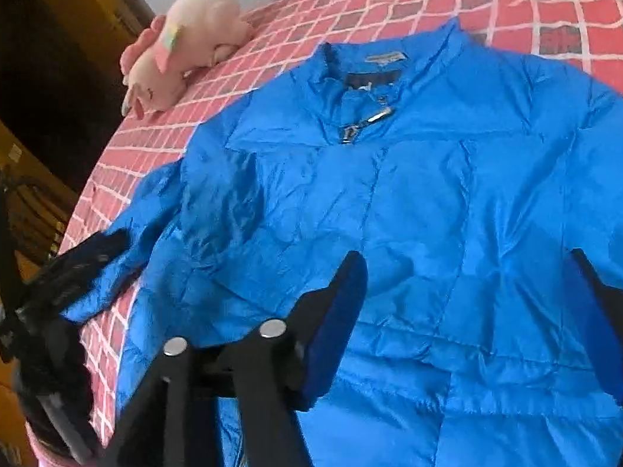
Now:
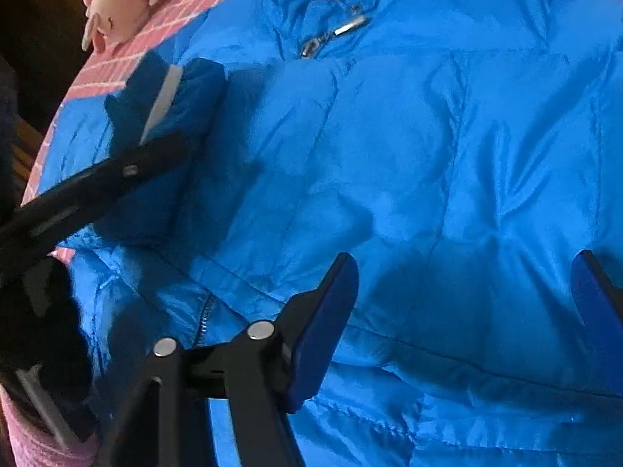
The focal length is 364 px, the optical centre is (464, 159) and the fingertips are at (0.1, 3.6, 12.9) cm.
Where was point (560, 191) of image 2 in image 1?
[540, 236]
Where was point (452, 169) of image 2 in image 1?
[466, 226]
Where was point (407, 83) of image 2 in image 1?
[430, 165]
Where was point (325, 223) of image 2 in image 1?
[378, 267]
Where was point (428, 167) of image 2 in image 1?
[450, 226]
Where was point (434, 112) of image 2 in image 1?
[451, 187]
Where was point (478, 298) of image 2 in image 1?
[487, 310]
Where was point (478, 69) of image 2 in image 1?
[480, 150]
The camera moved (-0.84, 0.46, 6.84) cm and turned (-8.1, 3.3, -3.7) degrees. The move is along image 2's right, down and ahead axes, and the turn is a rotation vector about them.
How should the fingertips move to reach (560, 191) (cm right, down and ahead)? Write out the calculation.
In image 1: (540, 236)
Lens distortion: small
Corrected for the turn = (540, 236) rotated by (8.1, -3.3, 3.7) degrees = (514, 187)
Disparity in x = 514 - 560 = -46 px
Pixels from centre = 514 - 464 = 50 px
Depth = (focal length * move right - pixels from centre * move ahead) / disparity = (364 * (-0.84) - 50 * 6.84) / (-46) = (-305.76 - 342) / (-46) = -647.76 / (-46) = 14.1 cm
Right of the camera = (x - centre x) * depth / focal length = (560 - 464) * 14.1 / 364 = 3.7 cm
Down from the camera = (y - centre y) * depth / focal length = (191 - 159) * 14.1 / 364 = 1.2 cm
Offset = (right, down, depth) - fingertips = (3.7, 1.2, 14.1) - (0.1, 3.6, 12.9) = (3.6, -2.4, 1.2) cm
Between the fingers? no
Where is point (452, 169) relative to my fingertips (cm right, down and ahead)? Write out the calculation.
In image 1: (466, 226)
Lens distortion: small
Corrected for the turn = (466, 226) rotated by (8.1, -3.3, 3.7) degrees = (443, 173)
Disparity in x = 443 - 452 = -9 px, too small to triangulate
Estimated depth ~ 15.4 cm
Right of the camera = (x - centre x) * depth / focal length = (452 - 464) * 15.4 / 364 = -0.5 cm
Down from the camera = (y - centre y) * depth / focal length = (169 - 159) * 15.4 / 364 = 0.4 cm
Offset = (right, down, depth) - fingertips = (-0.5, 0.4, 15.4) - (0.1, 3.6, 12.9) = (-0.6, -3.2, 2.5) cm
Between the fingers? no
